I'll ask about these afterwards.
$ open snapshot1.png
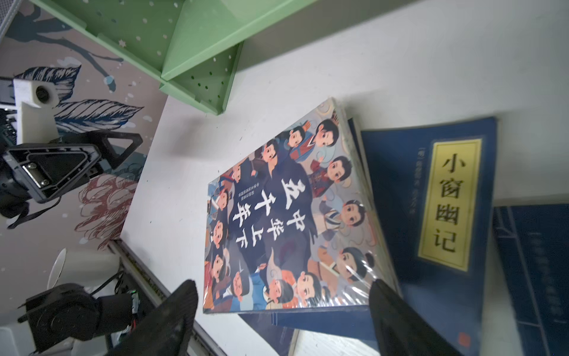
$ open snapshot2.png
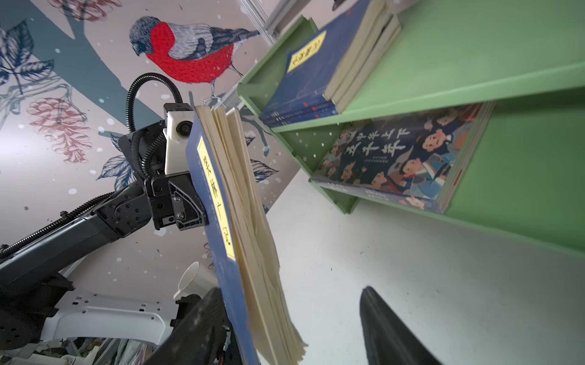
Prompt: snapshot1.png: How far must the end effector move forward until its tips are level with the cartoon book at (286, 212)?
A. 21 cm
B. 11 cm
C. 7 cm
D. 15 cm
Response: B

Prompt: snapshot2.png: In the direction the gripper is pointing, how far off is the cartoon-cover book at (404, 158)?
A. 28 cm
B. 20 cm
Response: B

